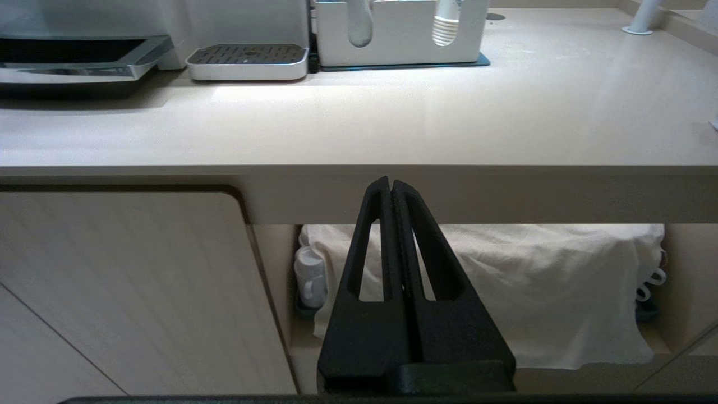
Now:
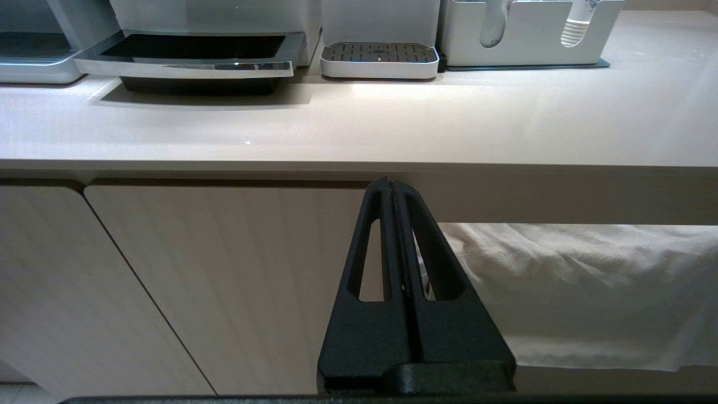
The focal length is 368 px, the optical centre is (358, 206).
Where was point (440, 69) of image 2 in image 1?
[311, 70]
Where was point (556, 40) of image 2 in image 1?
[429, 39]
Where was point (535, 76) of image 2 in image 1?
[408, 75]
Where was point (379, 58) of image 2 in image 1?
[245, 60]
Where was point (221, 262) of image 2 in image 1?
[80, 267]
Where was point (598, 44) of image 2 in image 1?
[473, 42]
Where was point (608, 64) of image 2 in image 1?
[489, 62]
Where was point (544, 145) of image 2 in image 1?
[373, 145]
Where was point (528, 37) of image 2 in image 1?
[398, 36]
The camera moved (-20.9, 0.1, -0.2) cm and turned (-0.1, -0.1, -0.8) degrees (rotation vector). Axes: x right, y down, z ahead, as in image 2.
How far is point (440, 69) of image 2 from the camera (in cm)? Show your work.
Same point in image 1: (311, 70)
Lens distortion: small
Corrected for the turn = (311, 70) rotated by (0.1, 0.1, 0.8) degrees = (314, 69)
Parallax in x = 314 - 440 = -126 px
Pixels from centre = 314 - 358 = -44 px
Depth = (focal length × move right - pixels from centre × move ahead) / parallax = (368 × (-20.9) - (-44) × (-0.2)) / (-126) = (-7691.2 - 8.8) / (-126) = -7700 / (-126) = 61.1 cm
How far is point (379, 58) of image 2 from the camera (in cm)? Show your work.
Same point in image 1: (245, 60)
Lens distortion: small
Corrected for the turn = (245, 60) rotated by (0.1, 0.1, 0.8) degrees = (248, 58)
Parallax in x = 248 - 379 = -131 px
Pixels from centre = 248 - 358 = -110 px
Depth = (focal length × move right - pixels from centre × move ahead) / parallax = (368 × (-20.9) - (-110) × (-0.2)) / (-131) = (-7691.2 - 22) / (-131) = -7713.2 / (-131) = 58.9 cm
